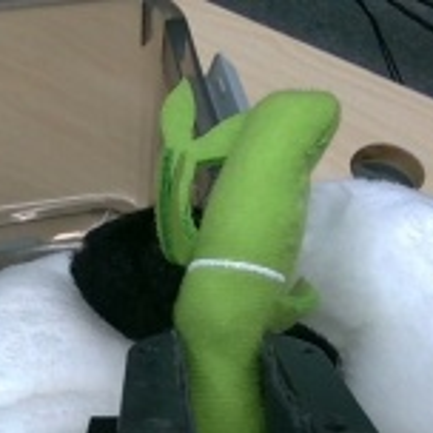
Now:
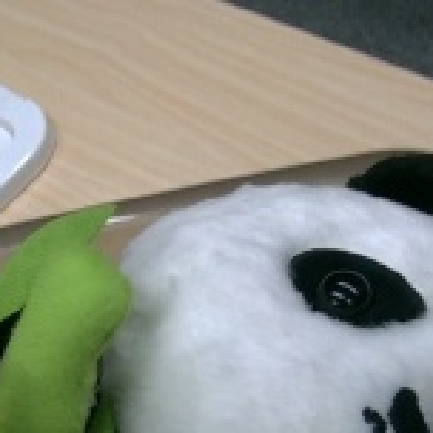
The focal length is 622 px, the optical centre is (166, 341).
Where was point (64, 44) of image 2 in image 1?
out of view
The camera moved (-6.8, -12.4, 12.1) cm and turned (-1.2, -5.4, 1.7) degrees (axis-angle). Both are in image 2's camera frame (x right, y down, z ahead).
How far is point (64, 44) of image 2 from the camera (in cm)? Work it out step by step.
Match in image 1: out of view, so can't triangulate
Depth by eye ≈ 41.4 cm
